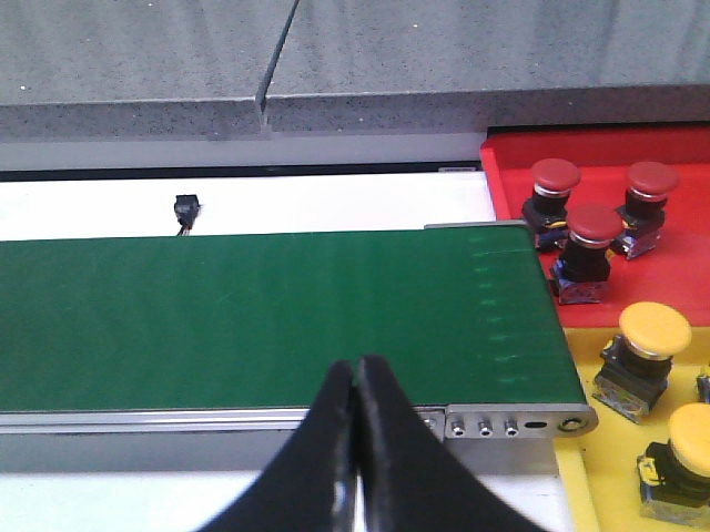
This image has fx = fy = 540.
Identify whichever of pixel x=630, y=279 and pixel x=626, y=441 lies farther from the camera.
pixel x=630, y=279
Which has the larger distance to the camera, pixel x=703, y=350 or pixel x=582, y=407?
pixel x=703, y=350
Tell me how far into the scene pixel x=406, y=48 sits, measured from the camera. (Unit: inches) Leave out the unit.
23.0
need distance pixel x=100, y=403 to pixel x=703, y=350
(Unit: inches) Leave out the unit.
15.5
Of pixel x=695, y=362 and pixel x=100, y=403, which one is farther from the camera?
pixel x=695, y=362
